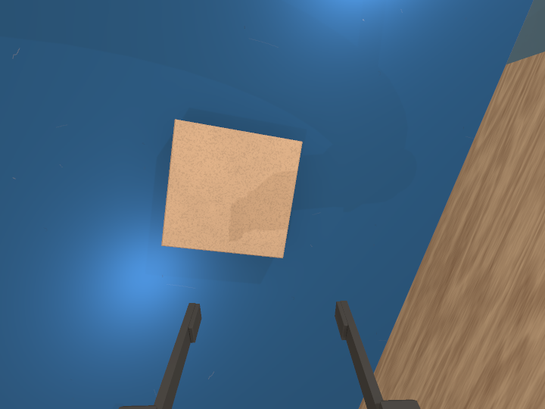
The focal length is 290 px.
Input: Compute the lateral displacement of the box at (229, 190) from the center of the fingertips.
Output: Left: 28 millimeters.
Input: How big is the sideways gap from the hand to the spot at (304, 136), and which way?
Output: Right: 32 millimeters.
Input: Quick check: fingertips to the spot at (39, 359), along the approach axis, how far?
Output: Around 45 millimeters.
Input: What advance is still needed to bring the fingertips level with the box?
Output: Around 77 millimeters.
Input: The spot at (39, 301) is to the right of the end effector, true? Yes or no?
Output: No.
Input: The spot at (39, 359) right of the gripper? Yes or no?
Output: No.
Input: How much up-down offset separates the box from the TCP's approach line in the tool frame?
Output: Up: 43 millimeters.
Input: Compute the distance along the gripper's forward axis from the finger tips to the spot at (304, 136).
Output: Around 117 millimeters.
